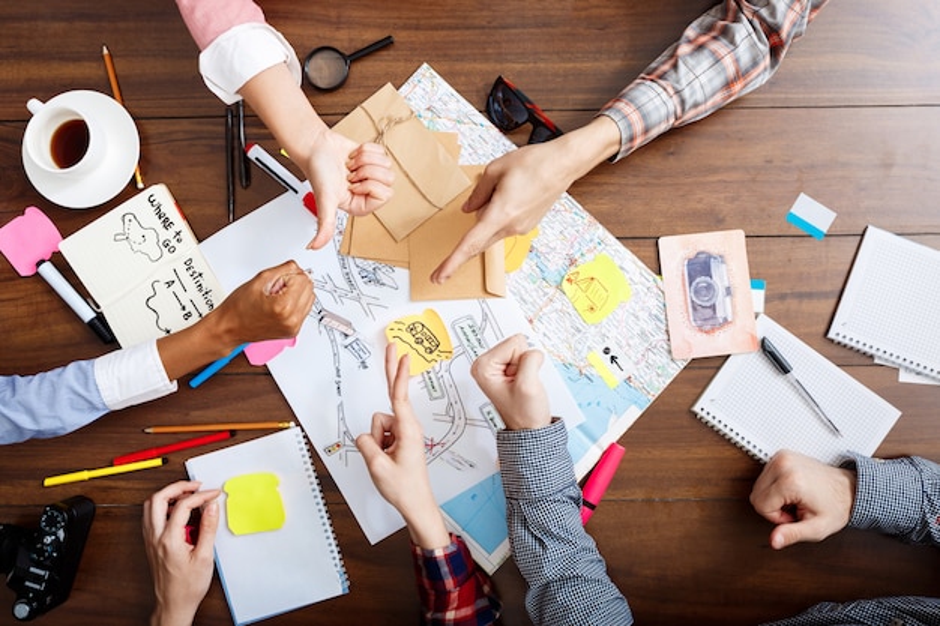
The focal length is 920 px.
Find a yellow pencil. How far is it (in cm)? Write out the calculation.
Position in the image: (221, 427)
Endpoints: (144, 430), (293, 424)
Apparent span = √((293 - 144)² + (430 - 424)²) = 149 px
True span ≈ 17.5 cm
Distance = focal length · true span / apparent span = 920 · 17.5 / 149 = 108.1 cm
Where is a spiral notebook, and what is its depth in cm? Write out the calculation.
Position in the image: (784, 409)
Endpoints: (708, 386), (894, 424)
Apparent span = √((894 - 708)² + (424 - 386)²) = 190 px
True span ≈ 22.0 cm
Distance = focal length · true span / apparent span = 920 · 22.0 / 190 = 106.5 cm
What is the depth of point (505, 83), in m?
1.07
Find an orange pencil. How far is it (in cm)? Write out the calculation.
Position in the image: (120, 101)
Endpoints: (102, 44), (141, 188)
Apparent span = √((141 - 102)² + (188 - 44)²) = 149 px
True span ≈ 17.7 cm
Distance = focal length · true span / apparent span = 920 · 17.7 / 149 = 109.3 cm
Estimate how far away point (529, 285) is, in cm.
107.7
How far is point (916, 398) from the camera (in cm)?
106.5
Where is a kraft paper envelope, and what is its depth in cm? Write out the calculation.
Position in the image: (409, 161)
Endpoints: (373, 95), (433, 213)
Apparent span = √((433 - 373)² + (213 - 95)²) = 132 px
True span ≈ 15.6 cm
Distance = focal length · true span / apparent span = 920 · 15.6 / 132 = 108.7 cm
